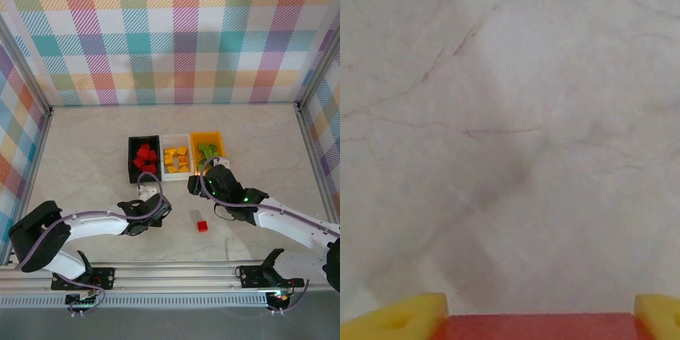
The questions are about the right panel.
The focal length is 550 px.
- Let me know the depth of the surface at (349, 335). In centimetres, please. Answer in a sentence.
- Relative to the camera, the surface at (349, 335) sits at a depth of 7.9 cm.
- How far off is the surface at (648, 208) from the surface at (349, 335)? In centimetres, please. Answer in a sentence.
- The real-world distance between the surface at (349, 335) and the surface at (648, 208) is approximately 6.1 cm.
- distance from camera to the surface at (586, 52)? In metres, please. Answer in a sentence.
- From the lens, the surface at (586, 52) is about 0.110 m away.
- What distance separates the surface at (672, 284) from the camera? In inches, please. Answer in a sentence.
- The estimated depth of the surface at (672, 284) from the camera is 4.3 in.
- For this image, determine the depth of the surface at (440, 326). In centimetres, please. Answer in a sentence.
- The distance from the camera to the surface at (440, 326) is 8.3 cm.
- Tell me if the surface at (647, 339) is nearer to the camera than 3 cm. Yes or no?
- no
